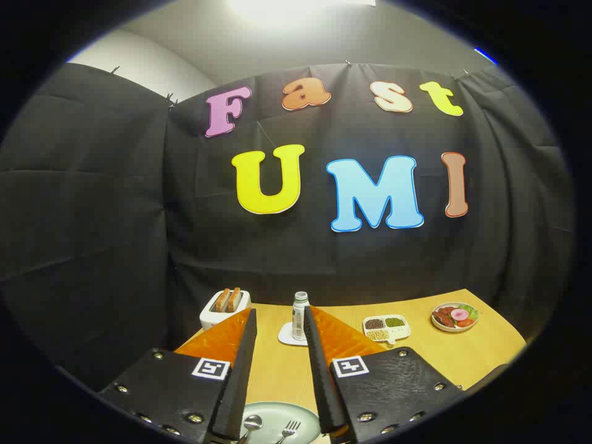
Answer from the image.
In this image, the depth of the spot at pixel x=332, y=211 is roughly 77.7 cm.
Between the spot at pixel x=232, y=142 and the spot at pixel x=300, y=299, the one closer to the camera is the spot at pixel x=300, y=299.
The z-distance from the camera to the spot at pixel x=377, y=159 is 72.4 cm.
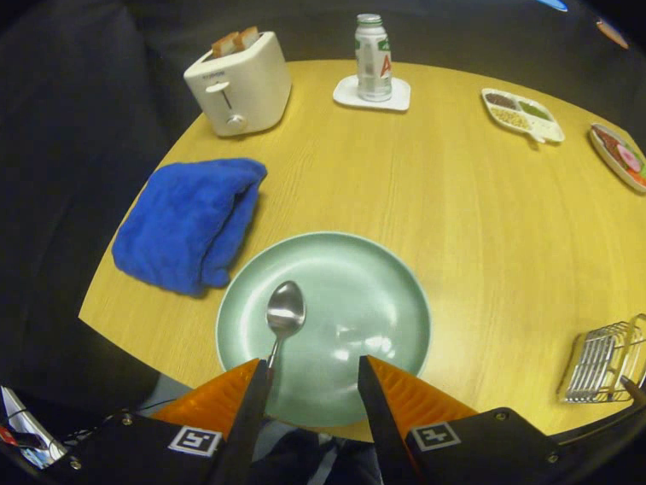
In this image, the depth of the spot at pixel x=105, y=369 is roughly 59.6 cm.
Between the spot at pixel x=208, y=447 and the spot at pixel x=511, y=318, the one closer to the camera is the spot at pixel x=208, y=447.
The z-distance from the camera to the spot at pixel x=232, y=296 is 26.1 cm.
